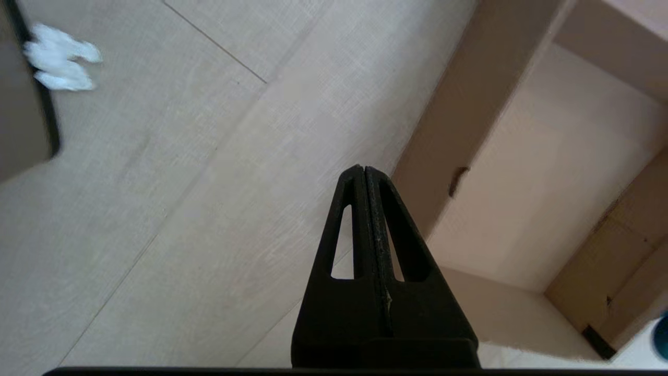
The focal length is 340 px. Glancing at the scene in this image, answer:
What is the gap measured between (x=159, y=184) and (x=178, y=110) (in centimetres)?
9.5

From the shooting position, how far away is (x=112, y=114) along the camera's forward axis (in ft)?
1.146

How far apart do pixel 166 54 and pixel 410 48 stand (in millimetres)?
238

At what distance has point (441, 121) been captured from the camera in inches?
13.09

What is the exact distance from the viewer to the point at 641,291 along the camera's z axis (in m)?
0.406

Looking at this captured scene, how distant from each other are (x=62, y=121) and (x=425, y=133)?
0.379 metres

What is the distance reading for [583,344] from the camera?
442mm

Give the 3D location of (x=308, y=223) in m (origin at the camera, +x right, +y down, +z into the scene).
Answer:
(-0.031, 0.039, 0.431)

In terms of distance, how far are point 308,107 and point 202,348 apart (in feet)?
1.337

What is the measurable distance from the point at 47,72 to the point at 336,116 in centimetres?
27.9

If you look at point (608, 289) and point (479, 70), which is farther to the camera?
point (608, 289)

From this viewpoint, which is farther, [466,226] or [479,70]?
[466,226]

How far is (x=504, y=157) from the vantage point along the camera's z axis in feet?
1.323

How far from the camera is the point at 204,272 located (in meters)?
0.456

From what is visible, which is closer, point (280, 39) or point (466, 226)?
point (280, 39)

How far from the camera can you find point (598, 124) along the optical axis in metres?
0.395

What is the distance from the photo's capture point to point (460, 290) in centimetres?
44.3

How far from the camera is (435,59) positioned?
34.2 cm

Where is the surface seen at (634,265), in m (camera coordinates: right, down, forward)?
(0.376, 0.092, 0.419)

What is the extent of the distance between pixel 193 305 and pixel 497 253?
437 millimetres

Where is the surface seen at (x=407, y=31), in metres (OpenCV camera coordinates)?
(0.072, -0.155, 0.327)
